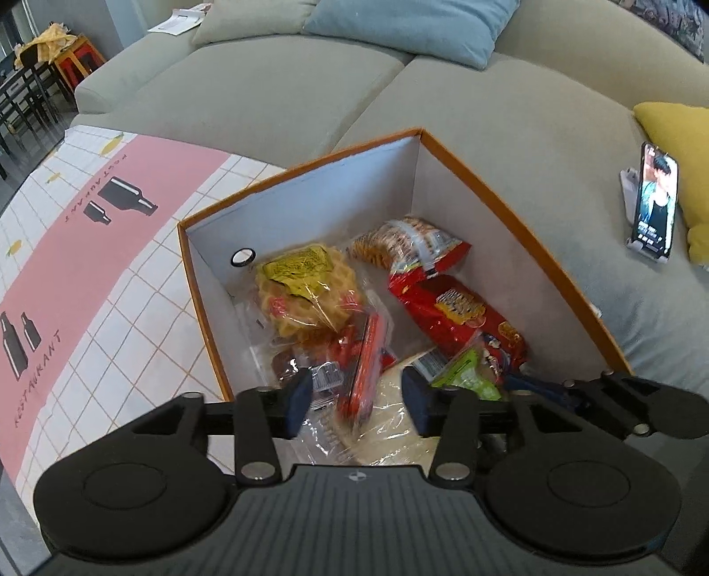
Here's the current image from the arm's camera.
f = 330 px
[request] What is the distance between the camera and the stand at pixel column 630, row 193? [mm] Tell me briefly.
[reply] Depth: 348 millimetres.
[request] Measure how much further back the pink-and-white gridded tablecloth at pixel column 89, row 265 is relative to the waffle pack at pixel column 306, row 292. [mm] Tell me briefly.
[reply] The pink-and-white gridded tablecloth at pixel column 89, row 265 is 87 millimetres farther back.
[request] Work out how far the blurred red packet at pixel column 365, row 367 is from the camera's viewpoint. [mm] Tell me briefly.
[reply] 232 millimetres from the camera.
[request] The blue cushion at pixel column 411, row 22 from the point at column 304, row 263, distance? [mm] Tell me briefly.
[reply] ~595 millimetres
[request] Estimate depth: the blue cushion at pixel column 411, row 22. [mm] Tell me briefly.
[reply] Roughly 497 millimetres.
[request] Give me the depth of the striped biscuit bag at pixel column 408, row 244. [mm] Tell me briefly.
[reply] I'd estimate 268 millimetres.
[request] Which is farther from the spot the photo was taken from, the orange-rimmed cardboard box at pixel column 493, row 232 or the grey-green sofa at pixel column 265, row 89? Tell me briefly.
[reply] The farther one is the grey-green sofa.
